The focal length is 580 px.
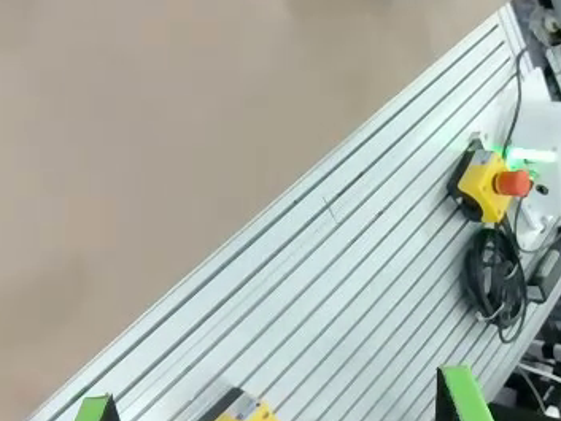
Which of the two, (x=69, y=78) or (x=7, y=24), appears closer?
(x=7, y=24)

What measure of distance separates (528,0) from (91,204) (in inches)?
98.71

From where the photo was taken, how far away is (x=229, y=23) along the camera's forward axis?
419 millimetres

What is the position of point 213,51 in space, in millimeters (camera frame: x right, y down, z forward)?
(-49, -117, 412)

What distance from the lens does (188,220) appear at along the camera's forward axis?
1.338 ft

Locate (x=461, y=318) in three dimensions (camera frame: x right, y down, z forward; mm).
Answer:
(277, 164, 844)

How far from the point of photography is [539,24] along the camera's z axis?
239.6 centimetres

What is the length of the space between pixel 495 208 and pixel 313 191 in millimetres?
288

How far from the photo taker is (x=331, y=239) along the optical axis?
67.5 cm

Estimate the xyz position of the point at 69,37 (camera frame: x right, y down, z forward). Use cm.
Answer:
(-13.6, -11.3, 34.6)

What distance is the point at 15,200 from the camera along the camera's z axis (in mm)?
333

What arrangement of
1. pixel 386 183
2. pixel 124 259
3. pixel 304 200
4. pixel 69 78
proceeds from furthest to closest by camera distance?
pixel 386 183
pixel 304 200
pixel 124 259
pixel 69 78

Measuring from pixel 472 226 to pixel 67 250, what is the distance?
2.145 feet

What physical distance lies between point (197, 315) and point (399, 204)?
313 millimetres

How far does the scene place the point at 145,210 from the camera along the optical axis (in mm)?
387

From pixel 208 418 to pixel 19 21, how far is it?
0.430 m

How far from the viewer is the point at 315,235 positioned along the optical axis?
659mm

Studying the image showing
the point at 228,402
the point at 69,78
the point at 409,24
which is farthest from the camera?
the point at 228,402

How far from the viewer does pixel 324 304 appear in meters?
0.674

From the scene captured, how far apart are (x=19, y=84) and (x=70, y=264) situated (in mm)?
120

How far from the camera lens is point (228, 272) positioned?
59.3cm

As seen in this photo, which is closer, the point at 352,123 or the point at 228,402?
the point at 352,123

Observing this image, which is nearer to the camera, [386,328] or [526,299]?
[386,328]
